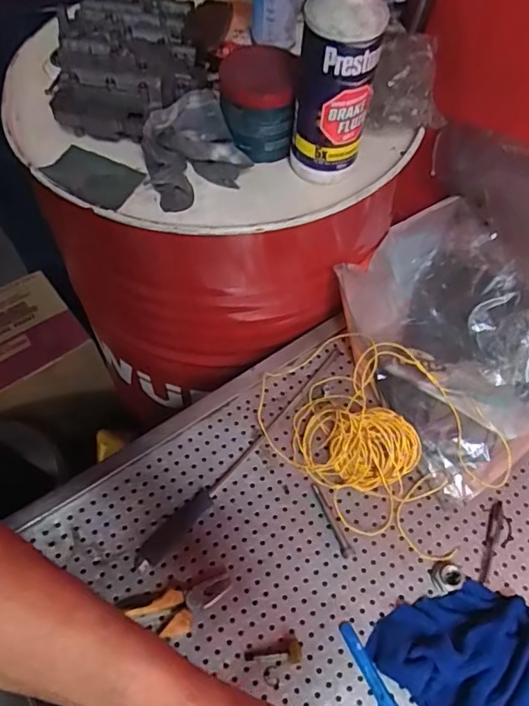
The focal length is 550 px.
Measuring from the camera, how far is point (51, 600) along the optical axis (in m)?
0.269

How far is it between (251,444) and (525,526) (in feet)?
1.225

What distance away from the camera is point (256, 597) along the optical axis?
2.119ft

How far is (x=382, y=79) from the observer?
706mm

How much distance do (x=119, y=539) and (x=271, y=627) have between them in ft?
0.691

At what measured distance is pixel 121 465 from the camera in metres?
0.708

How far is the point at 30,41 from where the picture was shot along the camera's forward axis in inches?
33.18

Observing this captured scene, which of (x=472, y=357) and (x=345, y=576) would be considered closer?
(x=345, y=576)

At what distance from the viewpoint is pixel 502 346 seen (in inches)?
31.59

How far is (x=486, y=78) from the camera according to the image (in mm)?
862

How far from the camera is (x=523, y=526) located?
70.8 centimetres

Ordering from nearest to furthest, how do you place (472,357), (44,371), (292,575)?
1. (292,575)
2. (472,357)
3. (44,371)

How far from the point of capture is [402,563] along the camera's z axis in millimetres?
675

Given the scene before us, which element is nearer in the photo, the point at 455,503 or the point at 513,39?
the point at 455,503

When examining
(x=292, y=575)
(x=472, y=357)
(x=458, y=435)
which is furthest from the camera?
(x=472, y=357)

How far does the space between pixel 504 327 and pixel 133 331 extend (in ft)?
1.891

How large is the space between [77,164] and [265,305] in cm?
30.3

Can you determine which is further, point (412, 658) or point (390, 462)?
point (390, 462)

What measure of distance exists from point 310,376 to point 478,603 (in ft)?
1.170

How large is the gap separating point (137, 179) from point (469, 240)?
0.515 metres

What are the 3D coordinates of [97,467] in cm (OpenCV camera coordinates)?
(-21.6, 14.8, 70.8)

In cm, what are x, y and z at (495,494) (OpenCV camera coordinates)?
(30.6, 18.8, 72.2)

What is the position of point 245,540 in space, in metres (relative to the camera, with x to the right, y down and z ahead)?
(-0.023, 0.235, 0.682)
